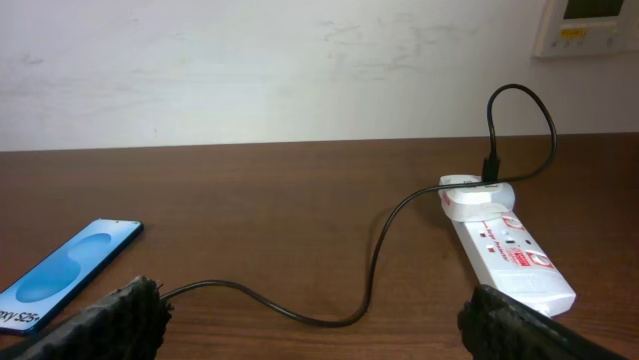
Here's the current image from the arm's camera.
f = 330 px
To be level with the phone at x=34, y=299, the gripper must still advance 15.8 centimetres.
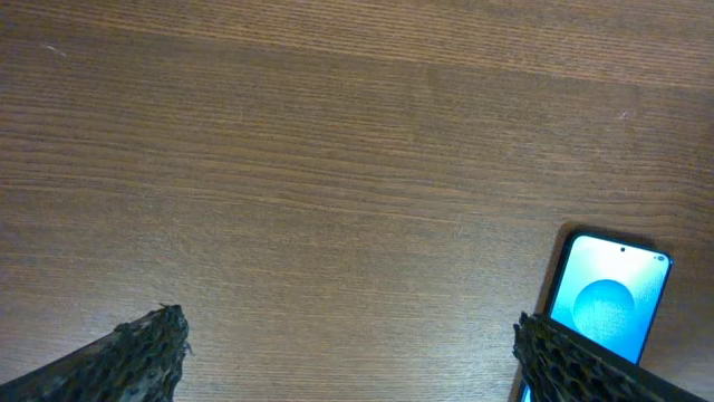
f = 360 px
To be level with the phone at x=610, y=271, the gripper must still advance 13.8 centimetres.
